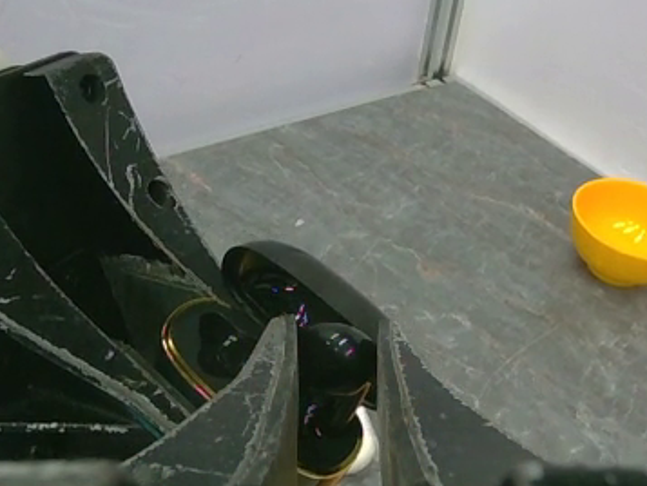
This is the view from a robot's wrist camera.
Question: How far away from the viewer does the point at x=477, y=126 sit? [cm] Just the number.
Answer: 80.5

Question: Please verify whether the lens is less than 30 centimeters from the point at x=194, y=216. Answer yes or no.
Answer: no

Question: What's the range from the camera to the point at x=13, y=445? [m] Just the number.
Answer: 0.183

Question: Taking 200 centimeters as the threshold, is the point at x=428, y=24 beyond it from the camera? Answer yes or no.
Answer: no

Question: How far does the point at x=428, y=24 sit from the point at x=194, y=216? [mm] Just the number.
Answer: 445

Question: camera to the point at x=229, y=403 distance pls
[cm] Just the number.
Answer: 10.0

